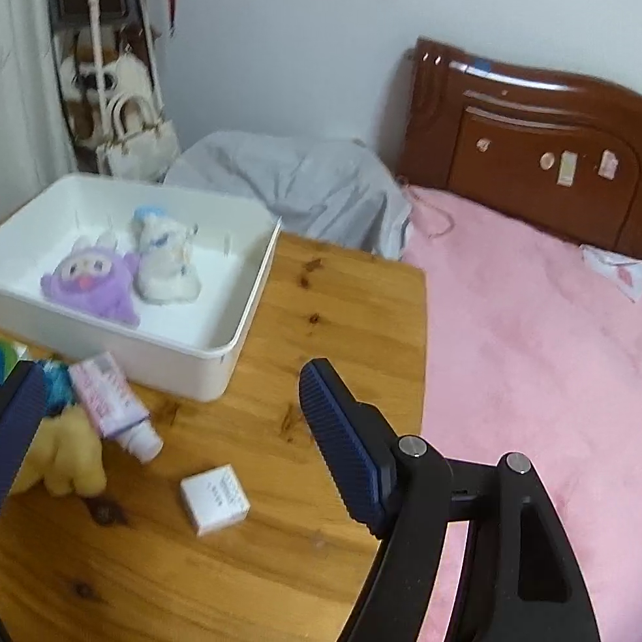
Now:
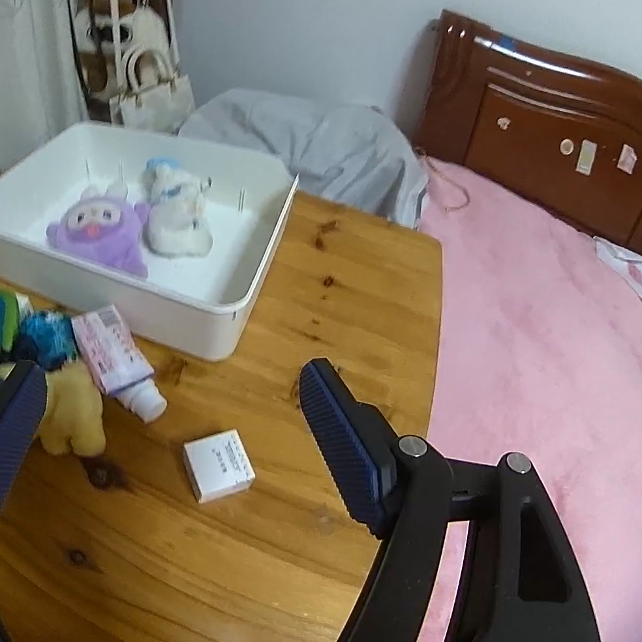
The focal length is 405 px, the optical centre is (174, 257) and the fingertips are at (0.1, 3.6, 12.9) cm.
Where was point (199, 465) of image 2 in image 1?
[195, 500]
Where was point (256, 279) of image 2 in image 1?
[243, 321]
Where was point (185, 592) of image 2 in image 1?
[189, 619]
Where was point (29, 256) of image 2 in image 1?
[25, 307]
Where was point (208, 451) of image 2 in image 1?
[204, 486]
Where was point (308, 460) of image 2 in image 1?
[301, 490]
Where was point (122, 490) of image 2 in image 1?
[124, 527]
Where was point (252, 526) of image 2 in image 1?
[249, 554]
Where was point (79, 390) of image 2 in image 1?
[78, 434]
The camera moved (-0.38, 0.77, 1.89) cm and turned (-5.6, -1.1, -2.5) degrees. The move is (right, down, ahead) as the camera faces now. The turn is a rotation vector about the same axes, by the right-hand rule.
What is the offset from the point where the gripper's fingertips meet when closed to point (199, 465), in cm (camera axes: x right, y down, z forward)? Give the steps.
Match in image 1: (195, 500)
Lens distortion: too large to triangulate
Depth by eye: about 25.0 cm
Right of the camera: about 1.7 cm
Down from the camera: about 14.3 cm
From the fingertips = (right, down, depth) - fingertips = (1.7, 14.3, 25.0) - (0.1, 3.6, 12.9) = (1.6, 10.7, 12.1) cm
Would the fingertips close on that exact spot? no
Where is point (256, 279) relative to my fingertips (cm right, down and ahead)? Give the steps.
Match in image 1: (243, 321)
Lens distortion: small
Without the rotation = (243, 321) rotated by (5.6, 1.1, 2.5) degrees = (248, 284)
Disparity in x = 248 - 256 = -8 px, too small to triangulate
Depth by eye: about 30.6 cm
Right of the camera = (x - centre x) * depth / focal length = (256 - 174) * 30.6 / 405 = 6.2 cm
Down from the camera = (y - centre y) * depth / focal length = (279 - 257) * 30.6 / 405 = 1.7 cm
From the fingertips = (right, down, depth) - fingertips = (6.2, 1.7, 30.6) - (0.1, 3.6, 12.9) = (6.1, -1.9, 17.7) cm
Would the fingertips close on that exact spot? no
